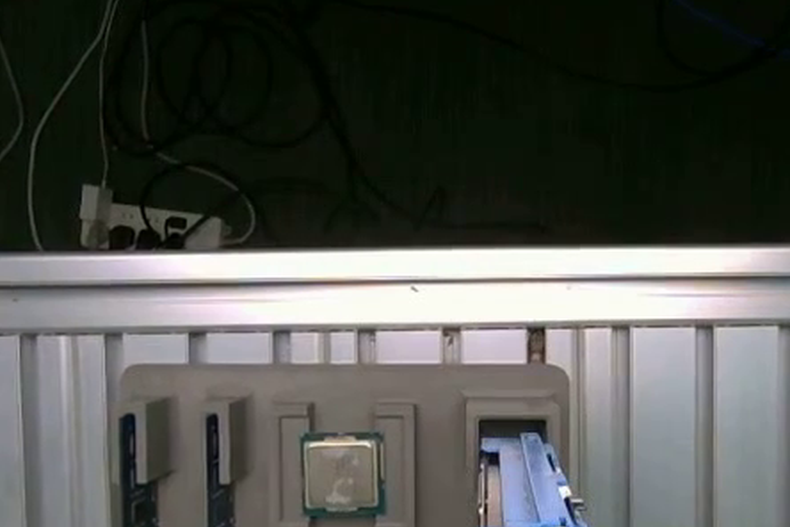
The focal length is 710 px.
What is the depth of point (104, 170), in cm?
116.1
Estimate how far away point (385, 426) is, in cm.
31.6
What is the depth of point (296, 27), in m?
1.15
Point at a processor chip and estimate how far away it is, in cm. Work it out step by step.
Pixel: (342, 478)
Endpoints: (343, 435), (343, 515)
Size in pixels = 515 - 435 = 80 px
Physical size: about 3.6 cm
Depth = focal length * physical size / size in pixels = 710 * 3.6 / 80 = 31.9 cm
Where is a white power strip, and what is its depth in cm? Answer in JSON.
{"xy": [100, 212], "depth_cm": 114.8}
